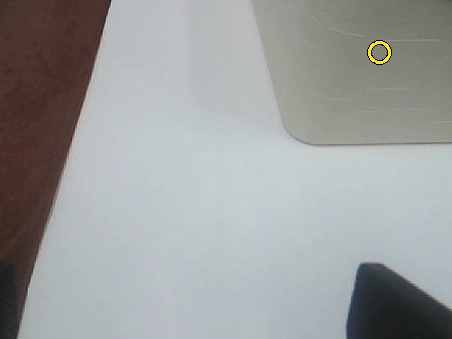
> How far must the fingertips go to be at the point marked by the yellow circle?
0.301 m
